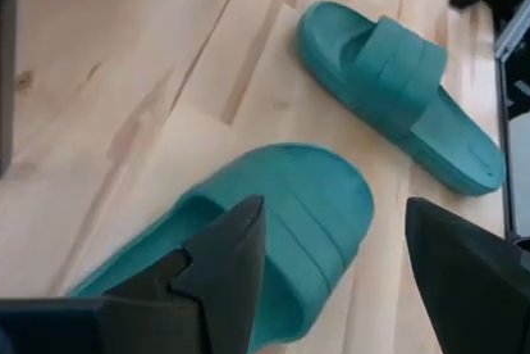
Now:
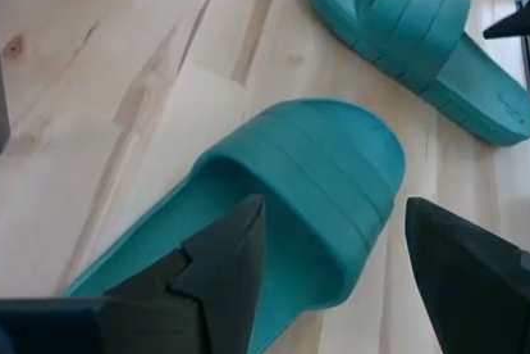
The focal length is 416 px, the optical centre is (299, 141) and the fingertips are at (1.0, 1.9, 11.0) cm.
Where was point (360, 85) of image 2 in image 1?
[340, 132]
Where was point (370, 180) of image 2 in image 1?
[338, 224]
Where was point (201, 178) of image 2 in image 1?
[182, 215]
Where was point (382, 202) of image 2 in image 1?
[346, 246]
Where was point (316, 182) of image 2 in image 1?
[286, 225]
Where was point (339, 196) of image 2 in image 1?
[306, 239]
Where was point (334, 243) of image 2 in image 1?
[297, 282]
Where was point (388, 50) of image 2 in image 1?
[368, 101]
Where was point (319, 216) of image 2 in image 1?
[286, 256]
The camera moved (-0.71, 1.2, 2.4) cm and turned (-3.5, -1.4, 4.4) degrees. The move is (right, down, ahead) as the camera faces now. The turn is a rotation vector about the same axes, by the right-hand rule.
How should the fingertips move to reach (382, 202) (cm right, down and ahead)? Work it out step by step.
Same point in image 1: (346, 246)
Lens distortion: small
Corrected for the turn = (346, 246) rotated by (3.5, 1.4, -4.4) degrees = (363, 215)
Disparity in x = 363 - 382 = -19 px
Pixels from centre = 363 - 299 = 64 px
Depth = (focal length * move right - pixels from centre * move ahead) / disparity = (416 * (-0.71) - 64 * 2.4) / (-19) = (-295.36 - 153.6) / (-19) = -448.96 / (-19) = 23.6 cm
Right of the camera = (x - centre x) * depth / focal length = (382 - 299) * 23.6 / 416 = 4.7 cm
Down from the camera = (y - centre y) * depth / focal length = (202 - 141) * 23.6 / 416 = 3.5 cm
From the fingertips = (right, down, depth) - fingertips = (4.7, 3.5, 23.6) - (1.0, 1.9, 11.0) = (3.7, 1.6, 12.6) cm
Between the fingers? no
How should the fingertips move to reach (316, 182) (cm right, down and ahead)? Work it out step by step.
Same point in image 1: (286, 225)
Lens distortion: small
Corrected for the turn = (286, 225) rotated by (3.5, 1.4, -4.4) degrees = (302, 199)
Disparity in y = 199 - 182 = 17 px
Pixels from centre = 199 - 141 = 58 px
Depth = (focal length * move down - pixels from centre * move ahead) / disparity = (416 * 1.2 - 58 * 2.4) / 17 = (499.2 - 139.2) / 17 = 360 / 17 = 21.2 cm
Right of the camera = (x - centre x) * depth / focal length = (316 - 299) * 21.2 / 416 = 0.9 cm
Down from the camera = (y - centre y) * depth / focal length = (182 - 141) * 21.2 / 416 = 2.1 cm
From the fingertips = (right, down, depth) - fingertips = (0.9, 2.1, 21.2) - (1.0, 1.9, 11.0) = (-0.1, 0.2, 10.2) cm
Between the fingers? no
